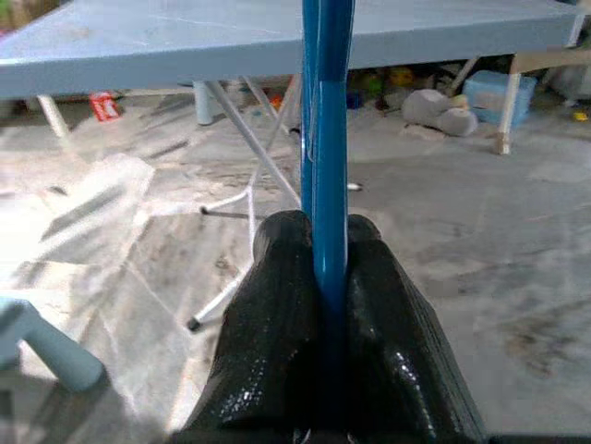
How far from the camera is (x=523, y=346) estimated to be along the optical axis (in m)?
0.90

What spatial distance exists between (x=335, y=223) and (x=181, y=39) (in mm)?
506

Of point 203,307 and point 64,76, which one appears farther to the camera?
point 203,307

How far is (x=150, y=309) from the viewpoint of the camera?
1057 mm

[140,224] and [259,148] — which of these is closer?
[259,148]

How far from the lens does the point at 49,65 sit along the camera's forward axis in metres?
0.46

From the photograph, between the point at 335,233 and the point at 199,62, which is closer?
the point at 335,233

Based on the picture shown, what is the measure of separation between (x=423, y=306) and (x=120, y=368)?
3.415ft

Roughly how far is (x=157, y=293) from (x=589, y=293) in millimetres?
1199

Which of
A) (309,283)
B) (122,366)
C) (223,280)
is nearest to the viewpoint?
(309,283)

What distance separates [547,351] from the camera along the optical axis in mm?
889

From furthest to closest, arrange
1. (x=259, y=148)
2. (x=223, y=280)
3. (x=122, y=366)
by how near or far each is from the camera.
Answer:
(x=223, y=280) → (x=122, y=366) → (x=259, y=148)

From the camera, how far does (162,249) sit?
1.24m

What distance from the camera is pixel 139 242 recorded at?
1.27m

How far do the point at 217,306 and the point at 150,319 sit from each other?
0.20 m

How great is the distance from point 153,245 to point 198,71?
89.4 cm

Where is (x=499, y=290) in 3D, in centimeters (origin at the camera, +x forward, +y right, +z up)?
(103.0, 56.4, -19.8)

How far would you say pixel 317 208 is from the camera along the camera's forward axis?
7.0cm

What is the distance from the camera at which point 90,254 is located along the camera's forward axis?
48.86 inches

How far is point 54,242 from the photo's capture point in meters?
1.30

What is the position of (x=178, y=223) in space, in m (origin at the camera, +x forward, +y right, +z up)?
(1.334, -0.410, -0.016)

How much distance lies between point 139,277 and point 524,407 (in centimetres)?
105.3

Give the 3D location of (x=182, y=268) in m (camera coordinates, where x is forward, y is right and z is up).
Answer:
(1.170, -0.348, -0.155)
